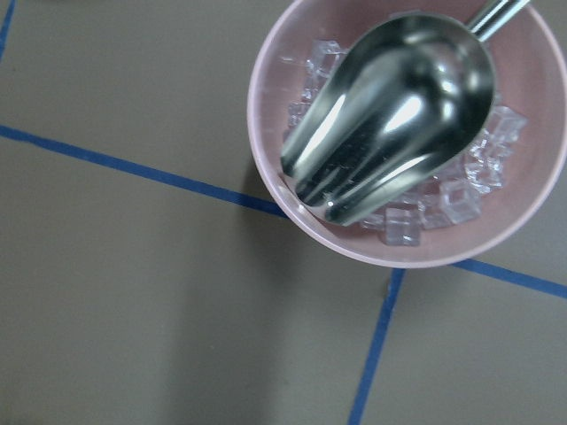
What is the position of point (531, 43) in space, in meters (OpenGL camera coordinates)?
(0.163, 0.111, -0.270)

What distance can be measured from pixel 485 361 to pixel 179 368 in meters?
0.257

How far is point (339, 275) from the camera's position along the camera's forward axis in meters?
0.349

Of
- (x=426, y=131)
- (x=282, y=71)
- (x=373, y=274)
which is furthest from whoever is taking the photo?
(x=373, y=274)

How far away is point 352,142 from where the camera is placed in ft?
0.922

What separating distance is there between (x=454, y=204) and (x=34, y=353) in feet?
1.221

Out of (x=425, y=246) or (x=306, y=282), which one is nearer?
(x=425, y=246)

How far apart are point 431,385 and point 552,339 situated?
106 millimetres

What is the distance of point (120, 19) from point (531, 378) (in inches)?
18.59

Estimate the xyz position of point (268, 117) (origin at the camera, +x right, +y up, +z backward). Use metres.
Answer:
(-0.011, 0.068, -0.294)

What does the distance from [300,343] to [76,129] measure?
10.82 inches

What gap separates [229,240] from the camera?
1.167ft

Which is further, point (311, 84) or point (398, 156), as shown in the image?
point (311, 84)

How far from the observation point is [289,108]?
1.060 ft

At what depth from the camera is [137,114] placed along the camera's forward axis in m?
0.366

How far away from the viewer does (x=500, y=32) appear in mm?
284

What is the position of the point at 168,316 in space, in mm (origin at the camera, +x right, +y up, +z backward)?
(-101, -92, -356)

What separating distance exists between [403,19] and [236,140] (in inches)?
6.48

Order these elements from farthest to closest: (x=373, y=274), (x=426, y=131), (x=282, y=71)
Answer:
(x=373, y=274), (x=282, y=71), (x=426, y=131)

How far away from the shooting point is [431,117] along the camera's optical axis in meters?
0.267

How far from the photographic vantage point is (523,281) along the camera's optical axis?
1.114 feet

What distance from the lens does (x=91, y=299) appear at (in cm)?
36.0

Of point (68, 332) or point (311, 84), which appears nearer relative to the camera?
point (311, 84)
